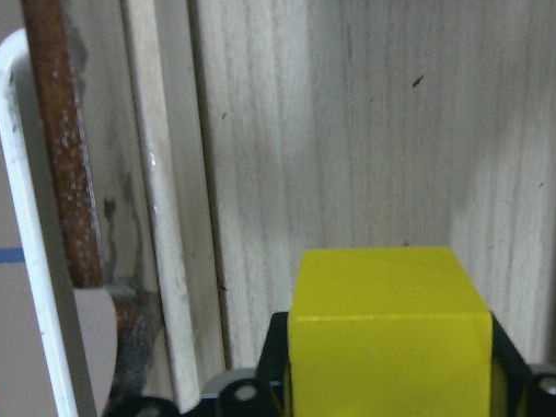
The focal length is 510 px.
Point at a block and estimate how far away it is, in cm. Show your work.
Location: (391, 324)
Edge pixels: (289, 332), (491, 332)
Size in the image = 491 - 289 = 202 px
Physical size ≈ 5.0 cm
Depth = focal length × physical size / size in the image = 510 × 5.0 / 202 = 12.6 cm
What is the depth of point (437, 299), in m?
0.132
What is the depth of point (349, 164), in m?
0.195
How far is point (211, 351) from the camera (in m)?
0.187
